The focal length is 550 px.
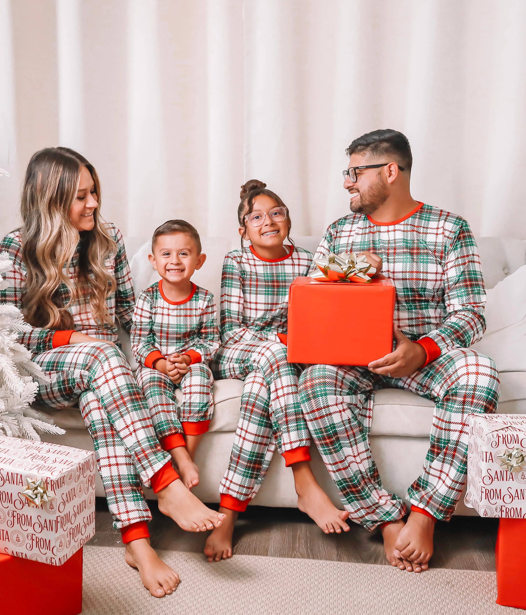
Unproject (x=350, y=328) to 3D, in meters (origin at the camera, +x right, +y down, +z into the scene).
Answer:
(0.21, 0.05, 1.29)

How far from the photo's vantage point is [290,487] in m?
1.40

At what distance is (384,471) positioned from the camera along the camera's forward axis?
1369 mm

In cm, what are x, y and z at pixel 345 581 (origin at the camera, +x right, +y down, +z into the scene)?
(18, 59, 118)

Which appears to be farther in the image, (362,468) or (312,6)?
(312,6)

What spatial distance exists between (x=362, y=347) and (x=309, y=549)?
0.50m

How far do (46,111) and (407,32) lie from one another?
1.49 meters

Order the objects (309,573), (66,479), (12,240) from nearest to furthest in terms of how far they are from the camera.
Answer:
(66,479) < (309,573) < (12,240)

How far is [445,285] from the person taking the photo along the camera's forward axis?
1.53 metres

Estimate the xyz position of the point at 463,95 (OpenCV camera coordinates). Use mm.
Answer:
(757, -802, 2102)

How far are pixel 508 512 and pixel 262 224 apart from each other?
3.27 ft

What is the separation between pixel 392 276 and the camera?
155cm

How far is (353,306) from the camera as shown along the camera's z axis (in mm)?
1278

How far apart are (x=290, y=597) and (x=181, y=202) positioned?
162 centimetres

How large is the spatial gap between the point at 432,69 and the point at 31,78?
1.61 meters

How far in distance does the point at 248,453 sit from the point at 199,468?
0.15m

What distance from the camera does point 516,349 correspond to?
1.61 m

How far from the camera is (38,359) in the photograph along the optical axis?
1404 millimetres

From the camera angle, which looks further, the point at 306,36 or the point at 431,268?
the point at 306,36

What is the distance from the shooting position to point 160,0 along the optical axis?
7.24 feet

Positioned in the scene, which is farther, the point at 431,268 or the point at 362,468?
the point at 431,268

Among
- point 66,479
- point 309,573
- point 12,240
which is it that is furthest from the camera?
point 12,240

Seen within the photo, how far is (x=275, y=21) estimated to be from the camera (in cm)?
210
